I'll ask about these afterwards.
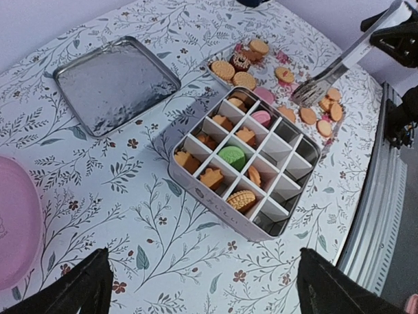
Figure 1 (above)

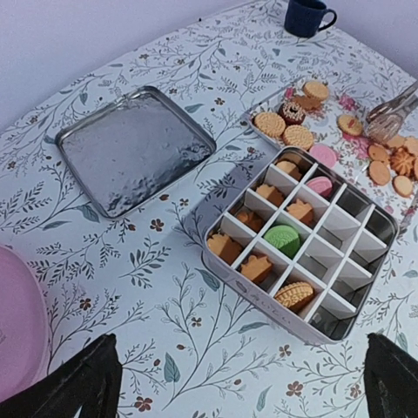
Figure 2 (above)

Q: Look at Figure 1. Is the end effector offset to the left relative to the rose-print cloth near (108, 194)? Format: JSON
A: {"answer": false}
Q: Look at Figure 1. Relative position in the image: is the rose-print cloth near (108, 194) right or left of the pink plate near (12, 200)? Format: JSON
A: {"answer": "right"}
